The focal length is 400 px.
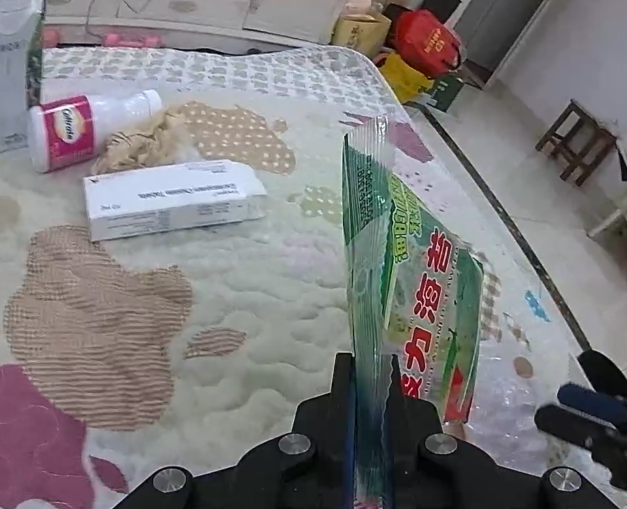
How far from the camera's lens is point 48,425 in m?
0.153

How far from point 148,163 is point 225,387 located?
0.544 ft

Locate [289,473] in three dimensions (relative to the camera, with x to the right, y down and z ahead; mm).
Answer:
(-6, 42, 69)

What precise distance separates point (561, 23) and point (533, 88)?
0.653 meters

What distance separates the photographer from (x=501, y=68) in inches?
119.14

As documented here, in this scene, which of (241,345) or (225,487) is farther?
(241,345)

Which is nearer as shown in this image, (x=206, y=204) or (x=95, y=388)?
(x=95, y=388)

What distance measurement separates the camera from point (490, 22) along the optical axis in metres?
3.317

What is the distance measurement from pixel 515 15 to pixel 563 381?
4.077 metres

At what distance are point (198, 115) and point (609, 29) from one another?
10.622 feet

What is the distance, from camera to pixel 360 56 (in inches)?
21.99

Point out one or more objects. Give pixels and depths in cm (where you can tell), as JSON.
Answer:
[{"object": "carton", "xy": [10, 67]}, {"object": "pink-labelled bottle", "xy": [89, 126], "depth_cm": 24.7}, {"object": "white box", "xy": [174, 201], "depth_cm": 24.4}, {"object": "crumpled paper", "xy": [141, 142], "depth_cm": 26.1}, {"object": "green snack bag", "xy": [409, 276], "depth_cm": 12.5}]

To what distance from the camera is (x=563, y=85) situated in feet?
8.166

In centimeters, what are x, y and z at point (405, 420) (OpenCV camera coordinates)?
(2.0, 3.8, 8.5)

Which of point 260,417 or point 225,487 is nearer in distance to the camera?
point 225,487

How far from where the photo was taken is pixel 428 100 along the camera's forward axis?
2.033 meters

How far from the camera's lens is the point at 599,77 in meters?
2.196

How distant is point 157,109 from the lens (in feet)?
0.941
